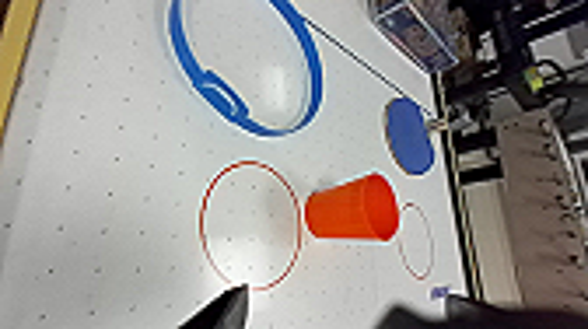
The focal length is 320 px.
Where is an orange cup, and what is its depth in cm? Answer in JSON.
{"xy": [351, 211], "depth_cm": 31.1}
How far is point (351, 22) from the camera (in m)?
0.553
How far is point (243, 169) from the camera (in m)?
0.316
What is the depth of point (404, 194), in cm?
54.1
